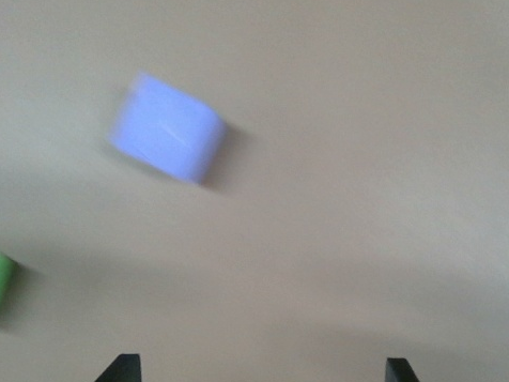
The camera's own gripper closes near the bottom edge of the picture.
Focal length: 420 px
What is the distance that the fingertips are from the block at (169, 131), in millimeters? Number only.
209
